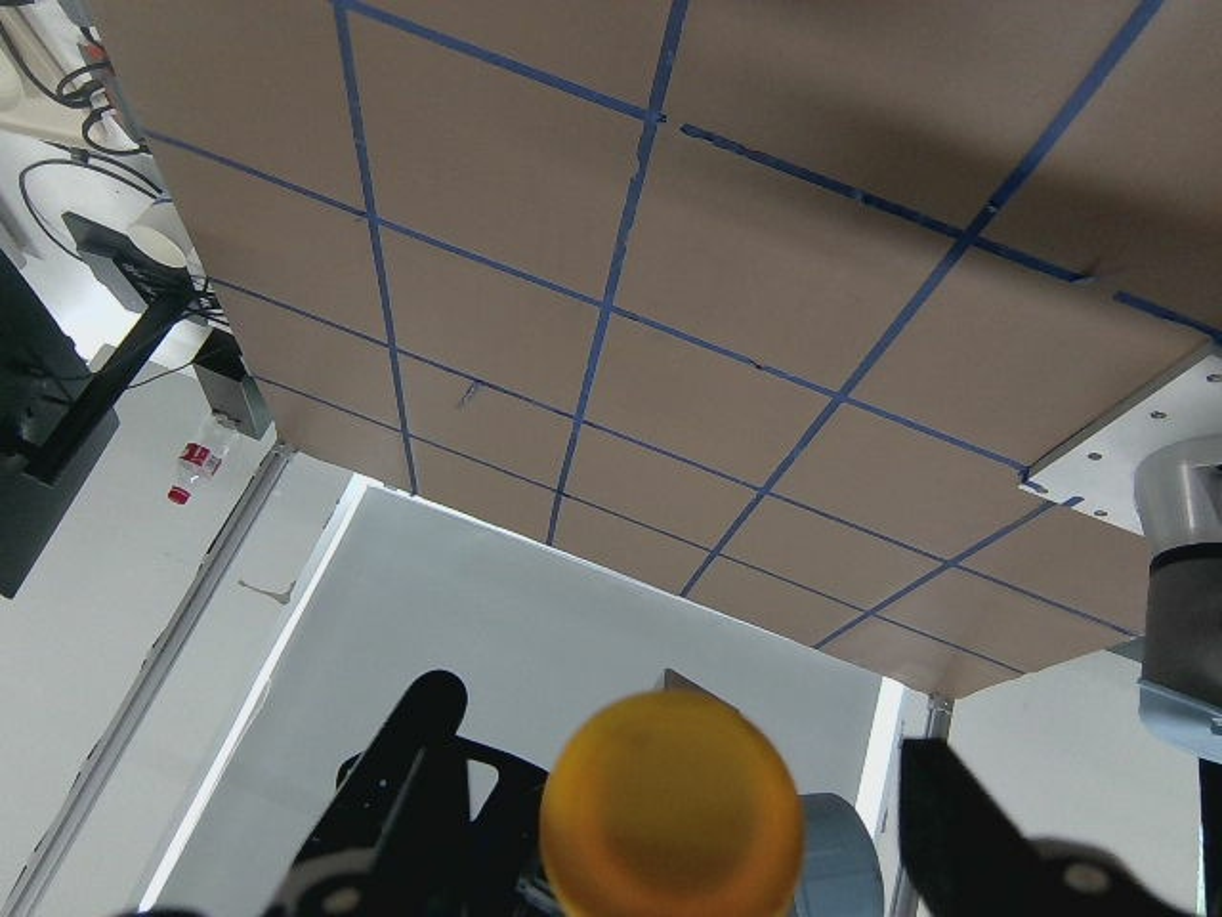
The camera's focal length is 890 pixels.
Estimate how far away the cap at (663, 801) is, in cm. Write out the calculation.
Physical size ≈ 3.6 cm
Endpoints: (543, 801), (800, 801)
Apparent size = 800 - 543 = 257 px
Depth = focal length × physical size / apparent size = 890 × 3.6 / 257 = 12.5 cm
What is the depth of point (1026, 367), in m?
0.72
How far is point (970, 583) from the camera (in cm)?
109.5
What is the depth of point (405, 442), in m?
1.30
